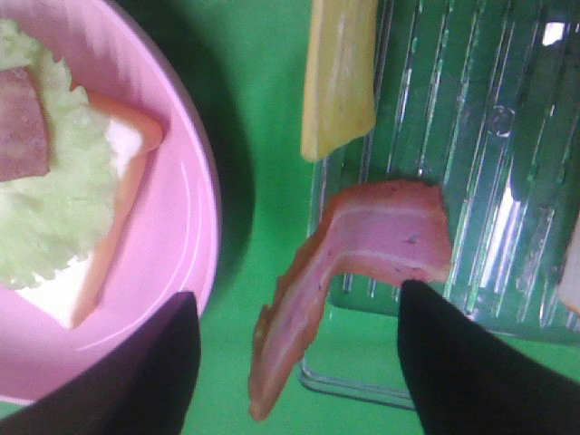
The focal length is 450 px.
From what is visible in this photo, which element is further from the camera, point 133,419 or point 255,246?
point 255,246

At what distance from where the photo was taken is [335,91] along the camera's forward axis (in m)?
0.128

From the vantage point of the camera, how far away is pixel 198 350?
0.119 meters

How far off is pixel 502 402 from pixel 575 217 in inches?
5.83

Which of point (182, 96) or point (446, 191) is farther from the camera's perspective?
point (446, 191)

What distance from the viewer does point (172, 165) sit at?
20.0 cm

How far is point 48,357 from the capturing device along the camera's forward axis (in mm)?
234

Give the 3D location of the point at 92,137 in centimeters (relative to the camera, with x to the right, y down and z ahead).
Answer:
(-7.8, -2.6, 18.1)

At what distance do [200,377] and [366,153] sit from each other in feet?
0.484

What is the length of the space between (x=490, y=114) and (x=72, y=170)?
0.554 feet

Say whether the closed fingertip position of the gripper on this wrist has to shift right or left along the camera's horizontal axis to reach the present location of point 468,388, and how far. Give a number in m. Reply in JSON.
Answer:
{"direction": "right", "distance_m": 0.026}

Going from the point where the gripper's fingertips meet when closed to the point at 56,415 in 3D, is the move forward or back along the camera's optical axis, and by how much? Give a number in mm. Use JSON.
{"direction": "back", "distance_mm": 49}

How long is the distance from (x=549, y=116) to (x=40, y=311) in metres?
0.253

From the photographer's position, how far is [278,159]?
0.198 metres

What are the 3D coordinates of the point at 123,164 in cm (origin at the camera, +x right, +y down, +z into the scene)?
(-6.8, -1.5, 18.5)

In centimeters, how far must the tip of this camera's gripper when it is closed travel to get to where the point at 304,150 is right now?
5.2

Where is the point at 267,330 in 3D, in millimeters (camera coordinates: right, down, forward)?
(-6, 35, 123)

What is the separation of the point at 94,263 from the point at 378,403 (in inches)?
6.04

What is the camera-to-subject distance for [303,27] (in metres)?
0.180

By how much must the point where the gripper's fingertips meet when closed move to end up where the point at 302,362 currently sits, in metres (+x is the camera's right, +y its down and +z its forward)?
(0.001, 0.041, 0.112)

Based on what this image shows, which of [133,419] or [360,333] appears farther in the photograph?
[360,333]

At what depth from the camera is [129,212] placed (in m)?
0.212

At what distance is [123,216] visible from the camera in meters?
0.203

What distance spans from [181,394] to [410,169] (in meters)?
0.129

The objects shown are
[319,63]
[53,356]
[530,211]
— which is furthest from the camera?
[53,356]

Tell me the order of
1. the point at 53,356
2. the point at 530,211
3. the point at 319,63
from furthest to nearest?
the point at 53,356
the point at 530,211
the point at 319,63

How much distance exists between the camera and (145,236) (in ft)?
0.708
